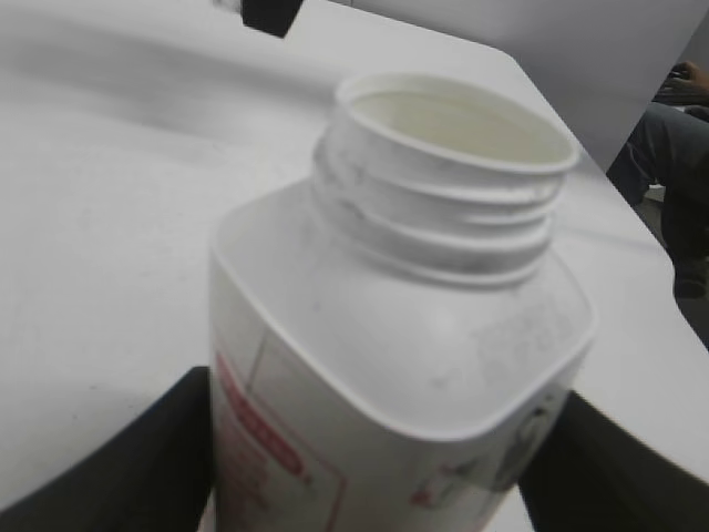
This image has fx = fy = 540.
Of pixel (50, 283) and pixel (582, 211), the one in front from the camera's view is pixel (50, 283).
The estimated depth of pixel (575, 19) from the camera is sixty-four centimetres.
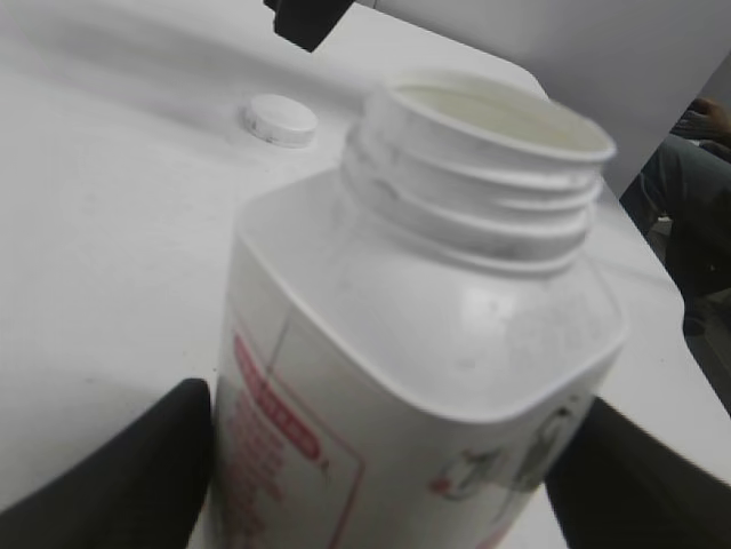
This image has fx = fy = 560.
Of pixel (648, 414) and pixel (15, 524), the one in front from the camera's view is pixel (15, 524).
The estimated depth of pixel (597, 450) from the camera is nine centimetres.
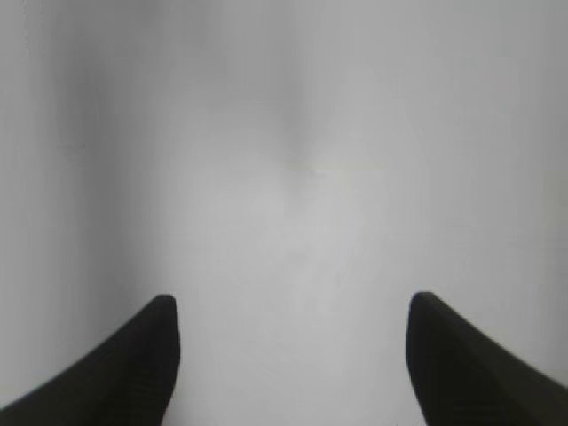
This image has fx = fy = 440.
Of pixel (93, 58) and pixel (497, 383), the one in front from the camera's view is pixel (497, 383).
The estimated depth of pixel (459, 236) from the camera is thirty centimetres.
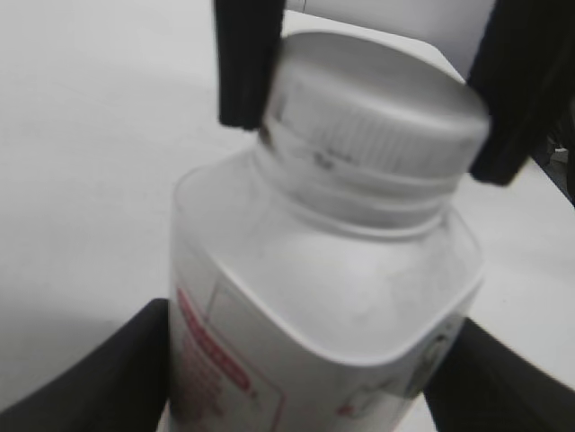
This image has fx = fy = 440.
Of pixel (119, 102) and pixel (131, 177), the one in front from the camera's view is pixel (131, 177).
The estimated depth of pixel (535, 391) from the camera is eight centimetres.
